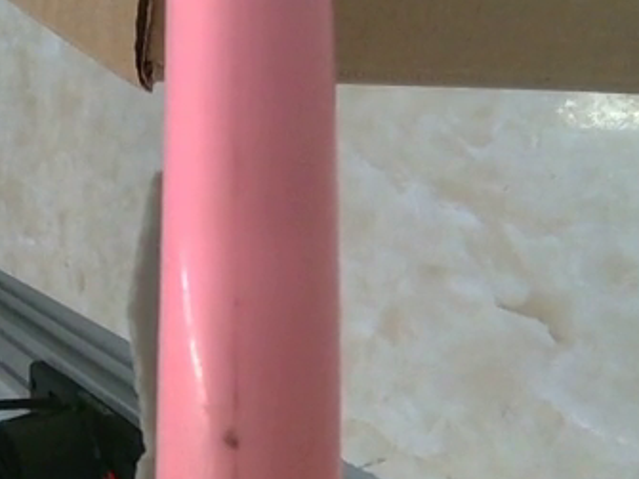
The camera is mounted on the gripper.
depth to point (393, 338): 11.5 inches
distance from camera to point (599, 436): 9.3 inches
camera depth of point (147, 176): 16.4 inches
